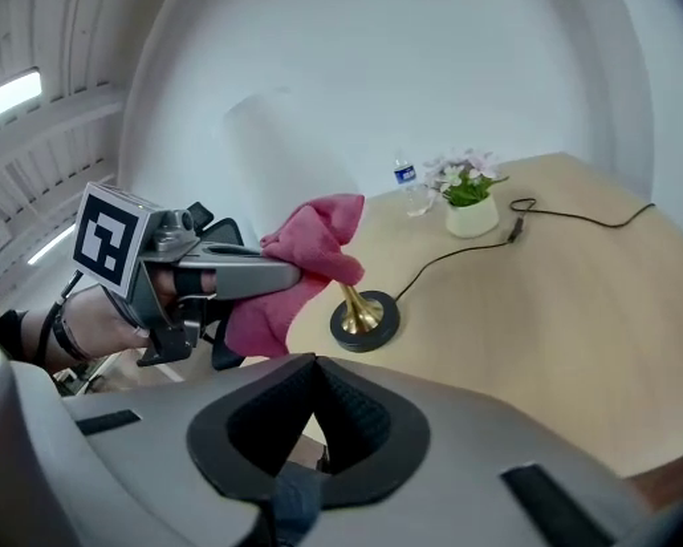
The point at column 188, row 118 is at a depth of 98.6 centimeters.
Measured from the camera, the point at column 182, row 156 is 123.4 centimeters away.
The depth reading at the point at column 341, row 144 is 89.2 centimeters.
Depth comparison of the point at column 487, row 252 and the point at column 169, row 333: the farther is the point at column 487, row 252.
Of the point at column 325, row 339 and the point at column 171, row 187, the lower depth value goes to the point at column 325, row 339.
